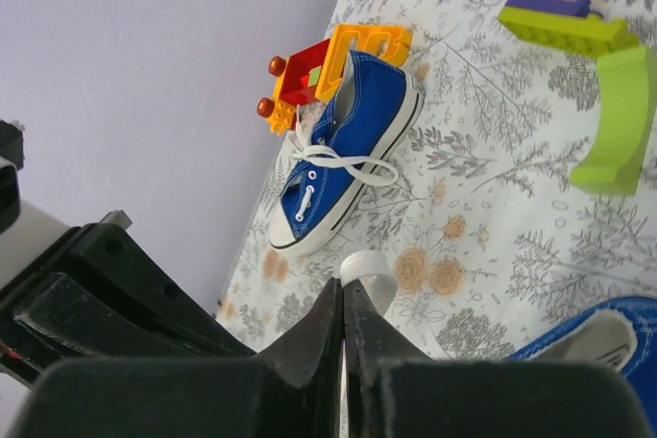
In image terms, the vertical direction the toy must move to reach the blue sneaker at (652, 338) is down.
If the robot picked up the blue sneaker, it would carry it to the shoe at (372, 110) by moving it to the left in the frame.
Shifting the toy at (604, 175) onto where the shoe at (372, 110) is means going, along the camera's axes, 111 millimeters left, 84 millimeters up and 171 millimeters forward.
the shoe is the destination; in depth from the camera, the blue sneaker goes farther
